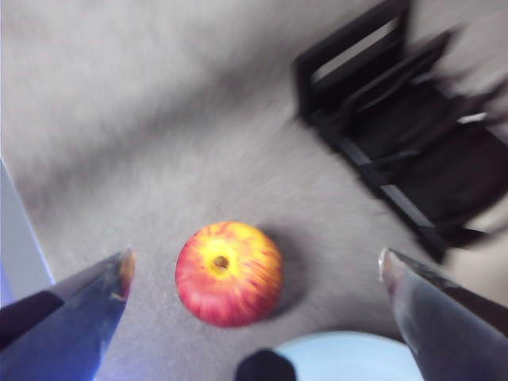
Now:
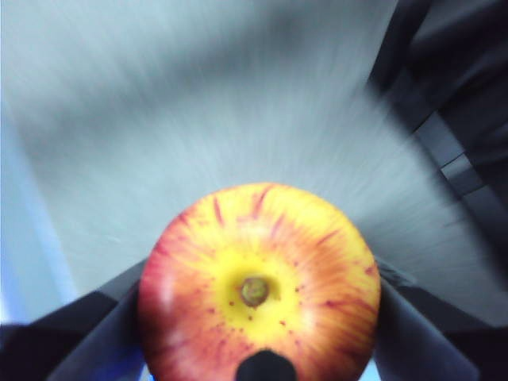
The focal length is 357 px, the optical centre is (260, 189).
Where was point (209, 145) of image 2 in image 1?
[175, 179]
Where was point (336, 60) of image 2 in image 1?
[271, 103]
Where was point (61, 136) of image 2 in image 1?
[54, 185]
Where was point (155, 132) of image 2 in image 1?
[131, 173]
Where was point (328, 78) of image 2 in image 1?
[265, 117]
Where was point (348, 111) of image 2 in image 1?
[283, 140]
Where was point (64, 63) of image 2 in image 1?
[55, 128]
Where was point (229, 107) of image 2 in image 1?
[189, 147]
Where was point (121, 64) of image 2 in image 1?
[101, 124]
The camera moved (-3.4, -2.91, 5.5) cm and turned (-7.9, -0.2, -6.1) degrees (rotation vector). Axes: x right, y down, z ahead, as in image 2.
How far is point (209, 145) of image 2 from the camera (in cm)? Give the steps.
In image 1: (175, 179)
Lens distortion: small
Without the rotation = (175, 179) rotated by (7.9, 0.2, 6.1) degrees = (179, 120)
Parallax in x = 179 - 209 = -30 px
Pixels from centre = 179 - 260 = -81 px
Depth = (focal length * move right - pixels from centre * move ahead) / parallax = (357 * (-3.4) - (-81) * 5.5) / (-30) = (-1213.8 - (-445.5)) / (-30) = -768.3 / (-30) = 25.6 cm
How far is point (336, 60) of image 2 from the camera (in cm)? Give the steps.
In image 1: (271, 103)
Lens distortion: small
Without the rotation = (271, 103) rotated by (7.9, 0.2, 6.1) degrees = (285, 51)
Parallax in x = 285 - 336 = -51 px
Pixels from centre = 285 - 260 = 25 px
Depth = (focal length * move right - pixels from centre * move ahead) / parallax = (357 * (-3.4) - 25 * 5.5) / (-51) = (-1213.8 - 137.5) / (-51) = -1351.3 / (-51) = 26.5 cm
